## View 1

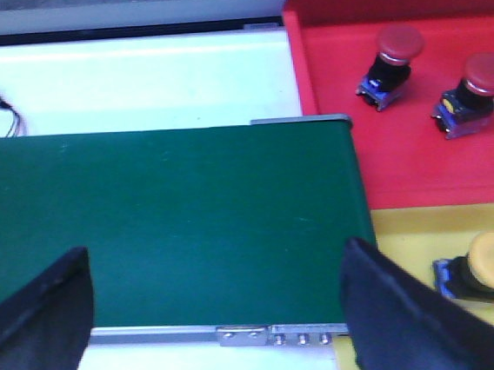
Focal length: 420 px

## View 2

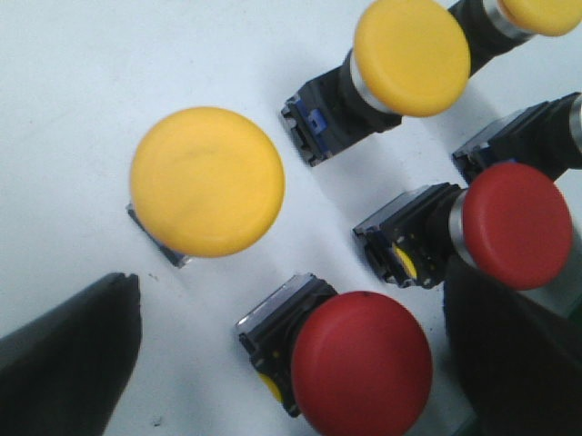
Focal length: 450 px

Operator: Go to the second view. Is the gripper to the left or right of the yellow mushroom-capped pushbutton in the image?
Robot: left
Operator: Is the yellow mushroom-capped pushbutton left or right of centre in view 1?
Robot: right
